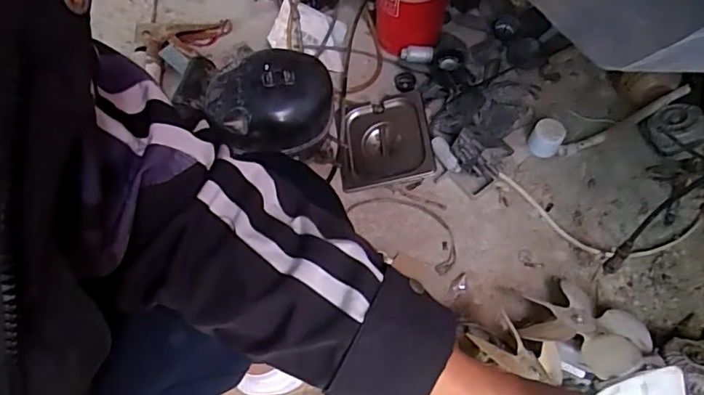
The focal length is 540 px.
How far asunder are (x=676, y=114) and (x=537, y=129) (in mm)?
213

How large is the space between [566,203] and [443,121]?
24.7 centimetres

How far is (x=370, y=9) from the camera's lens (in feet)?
3.266

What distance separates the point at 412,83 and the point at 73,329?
2.786ft

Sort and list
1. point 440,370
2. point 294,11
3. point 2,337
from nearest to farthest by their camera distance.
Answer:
point 2,337 < point 440,370 < point 294,11

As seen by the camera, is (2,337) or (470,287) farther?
(470,287)

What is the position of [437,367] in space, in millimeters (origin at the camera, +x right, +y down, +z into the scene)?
(43, 86, 273)

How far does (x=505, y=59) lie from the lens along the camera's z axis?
980 millimetres

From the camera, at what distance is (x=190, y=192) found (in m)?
0.288

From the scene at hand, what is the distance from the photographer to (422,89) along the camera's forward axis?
950mm

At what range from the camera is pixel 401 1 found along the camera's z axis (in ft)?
2.962

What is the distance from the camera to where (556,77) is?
0.970 meters

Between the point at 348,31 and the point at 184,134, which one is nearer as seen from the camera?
the point at 184,134

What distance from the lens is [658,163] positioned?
86.6 centimetres

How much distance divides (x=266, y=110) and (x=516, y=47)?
0.506m

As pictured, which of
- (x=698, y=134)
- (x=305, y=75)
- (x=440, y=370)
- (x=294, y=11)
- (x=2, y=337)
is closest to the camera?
(x=2, y=337)

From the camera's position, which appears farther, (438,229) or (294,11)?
(294,11)

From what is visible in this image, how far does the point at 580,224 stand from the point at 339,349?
2.223 feet

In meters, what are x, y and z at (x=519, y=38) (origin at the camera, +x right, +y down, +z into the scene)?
(0.311, -0.294, 0.993)

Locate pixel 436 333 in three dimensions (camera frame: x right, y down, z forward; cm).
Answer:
(4.4, 7.2, 28.3)

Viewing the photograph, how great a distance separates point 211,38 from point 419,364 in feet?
2.926

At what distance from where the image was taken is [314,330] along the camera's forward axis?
28.3cm

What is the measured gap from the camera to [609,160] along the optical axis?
2.952 feet
